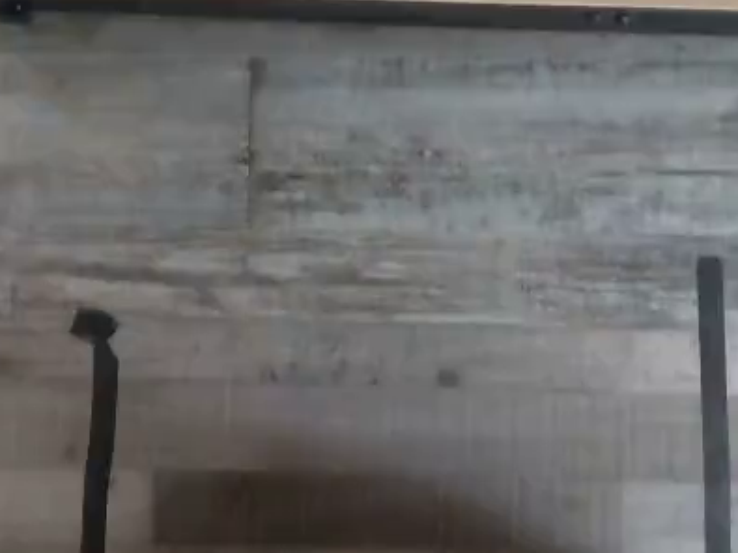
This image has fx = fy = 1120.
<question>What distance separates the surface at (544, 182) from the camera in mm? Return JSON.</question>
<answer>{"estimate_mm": 862}</answer>
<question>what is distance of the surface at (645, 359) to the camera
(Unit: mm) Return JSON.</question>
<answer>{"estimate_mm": 862}</answer>
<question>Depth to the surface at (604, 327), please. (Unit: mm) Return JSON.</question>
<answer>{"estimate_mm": 861}</answer>
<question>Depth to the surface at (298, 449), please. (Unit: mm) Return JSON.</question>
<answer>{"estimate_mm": 852}</answer>
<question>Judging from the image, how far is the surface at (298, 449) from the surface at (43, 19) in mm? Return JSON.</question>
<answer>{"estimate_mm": 383}</answer>
